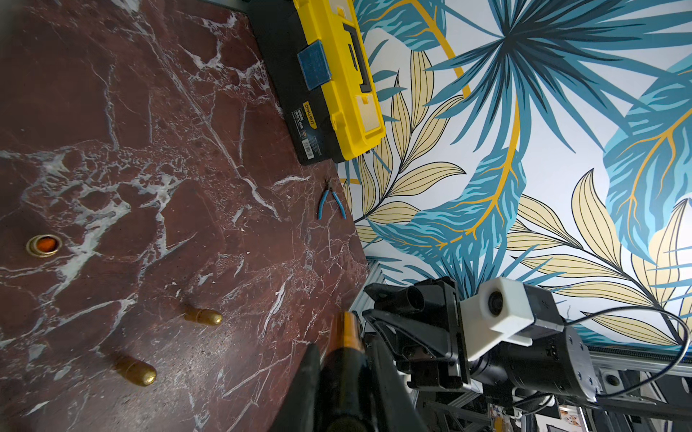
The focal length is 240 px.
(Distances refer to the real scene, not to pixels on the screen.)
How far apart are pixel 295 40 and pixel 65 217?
17.11 inches

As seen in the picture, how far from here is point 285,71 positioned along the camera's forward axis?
51.2cm

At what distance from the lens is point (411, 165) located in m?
0.681

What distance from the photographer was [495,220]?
634 mm

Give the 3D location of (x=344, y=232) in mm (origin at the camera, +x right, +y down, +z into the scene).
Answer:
(-3, 49, 724)

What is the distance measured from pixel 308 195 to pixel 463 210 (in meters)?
0.420

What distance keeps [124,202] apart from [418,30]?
25.28 inches

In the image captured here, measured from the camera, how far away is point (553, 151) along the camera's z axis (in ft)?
1.721

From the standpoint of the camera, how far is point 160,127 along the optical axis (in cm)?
35.1

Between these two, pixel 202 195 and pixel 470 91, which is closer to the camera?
pixel 202 195

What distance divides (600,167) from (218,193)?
750 mm

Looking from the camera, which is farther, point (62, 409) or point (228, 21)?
point (228, 21)

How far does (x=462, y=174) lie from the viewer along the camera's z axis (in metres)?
0.627

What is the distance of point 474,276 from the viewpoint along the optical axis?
2.381ft

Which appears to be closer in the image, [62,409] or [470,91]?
[62,409]

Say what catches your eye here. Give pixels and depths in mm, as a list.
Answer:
- yellow tag (310, 113): 526 mm

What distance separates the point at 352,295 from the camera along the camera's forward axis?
717 millimetres

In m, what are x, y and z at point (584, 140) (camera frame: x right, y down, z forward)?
(0.490, -0.144, 0.494)
